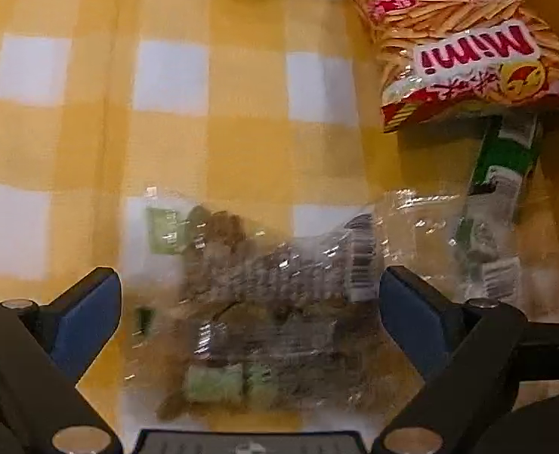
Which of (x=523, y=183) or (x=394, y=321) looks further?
(x=523, y=183)

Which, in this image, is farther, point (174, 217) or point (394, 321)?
point (174, 217)

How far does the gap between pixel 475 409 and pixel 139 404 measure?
0.370 ft

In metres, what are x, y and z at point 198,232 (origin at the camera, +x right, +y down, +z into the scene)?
(-0.026, 0.002, 0.177)

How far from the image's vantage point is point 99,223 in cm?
17.2

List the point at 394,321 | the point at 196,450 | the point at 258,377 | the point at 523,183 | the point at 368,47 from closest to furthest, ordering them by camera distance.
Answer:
the point at 196,450 < the point at 394,321 < the point at 258,377 < the point at 523,183 < the point at 368,47

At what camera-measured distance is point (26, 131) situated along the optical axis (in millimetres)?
175

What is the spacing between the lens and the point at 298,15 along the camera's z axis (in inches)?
8.46

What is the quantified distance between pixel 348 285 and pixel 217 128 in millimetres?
69

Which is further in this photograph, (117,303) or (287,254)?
(287,254)

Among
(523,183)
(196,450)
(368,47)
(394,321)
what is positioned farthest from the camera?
(368,47)

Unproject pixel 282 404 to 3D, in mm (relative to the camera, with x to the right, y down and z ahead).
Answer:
(1, 54, 166)

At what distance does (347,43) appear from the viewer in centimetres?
21.5

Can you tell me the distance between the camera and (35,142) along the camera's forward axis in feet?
0.574

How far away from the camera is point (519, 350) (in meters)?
0.092

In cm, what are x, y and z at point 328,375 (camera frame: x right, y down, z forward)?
(1.5, 4.6, 16.9)

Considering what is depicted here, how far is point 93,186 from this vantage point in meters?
0.175

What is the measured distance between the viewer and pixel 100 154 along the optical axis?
17.9 centimetres

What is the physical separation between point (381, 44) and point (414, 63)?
0.018 metres

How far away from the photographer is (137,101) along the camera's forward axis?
0.188 m

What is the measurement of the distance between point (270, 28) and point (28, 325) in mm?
154

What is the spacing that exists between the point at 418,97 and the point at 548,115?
76 mm

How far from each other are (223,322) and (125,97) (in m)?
0.085
